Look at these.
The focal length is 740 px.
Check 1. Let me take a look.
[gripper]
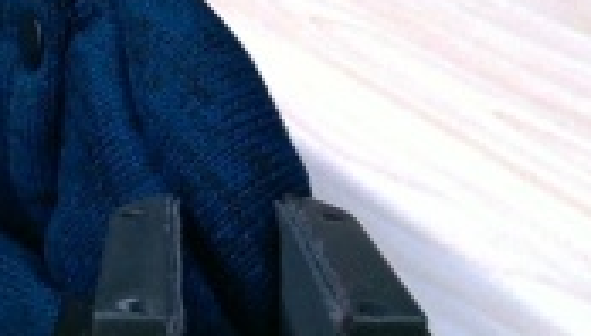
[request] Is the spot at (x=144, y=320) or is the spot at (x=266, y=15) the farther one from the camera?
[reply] the spot at (x=266, y=15)
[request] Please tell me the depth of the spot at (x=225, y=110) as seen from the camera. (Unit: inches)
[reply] about 4.6 inches
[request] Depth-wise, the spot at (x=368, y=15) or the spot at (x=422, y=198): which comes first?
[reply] the spot at (x=422, y=198)
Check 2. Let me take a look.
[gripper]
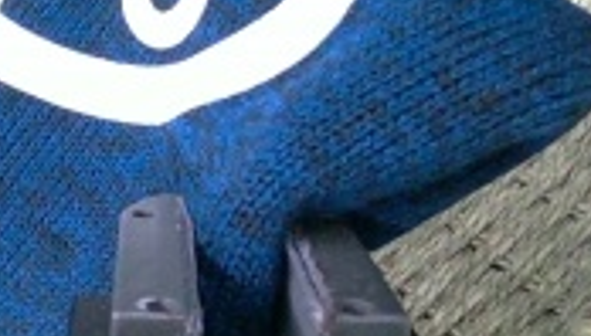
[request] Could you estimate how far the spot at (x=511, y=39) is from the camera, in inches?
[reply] about 3.6 inches
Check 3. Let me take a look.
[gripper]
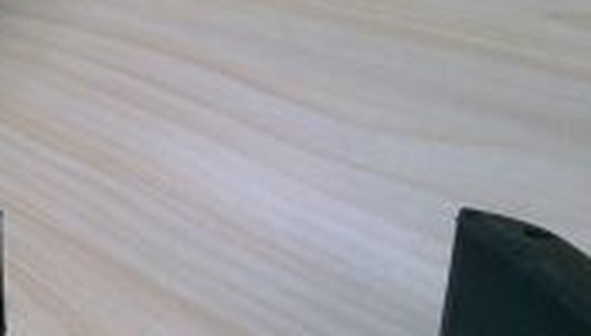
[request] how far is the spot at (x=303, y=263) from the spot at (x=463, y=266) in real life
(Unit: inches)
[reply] about 5.1 inches
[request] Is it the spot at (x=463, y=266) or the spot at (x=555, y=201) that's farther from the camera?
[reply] the spot at (x=555, y=201)
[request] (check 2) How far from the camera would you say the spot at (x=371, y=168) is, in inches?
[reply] about 3.6 inches
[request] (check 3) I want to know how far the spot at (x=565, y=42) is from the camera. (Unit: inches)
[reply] about 9.6 inches
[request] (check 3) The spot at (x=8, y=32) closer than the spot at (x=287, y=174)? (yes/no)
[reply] no
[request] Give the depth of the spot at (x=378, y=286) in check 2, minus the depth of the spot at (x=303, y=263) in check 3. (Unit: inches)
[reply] -5.8 inches
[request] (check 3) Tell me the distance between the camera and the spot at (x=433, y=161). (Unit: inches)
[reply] about 9.2 inches
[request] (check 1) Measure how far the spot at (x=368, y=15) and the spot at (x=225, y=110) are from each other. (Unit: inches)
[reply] about 10.4 inches
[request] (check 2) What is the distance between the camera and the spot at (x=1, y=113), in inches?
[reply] about 5.0 inches
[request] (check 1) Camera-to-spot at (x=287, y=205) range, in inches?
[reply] about 4.4 inches
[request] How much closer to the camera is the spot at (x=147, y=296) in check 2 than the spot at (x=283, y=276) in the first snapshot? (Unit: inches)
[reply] 1.3 inches
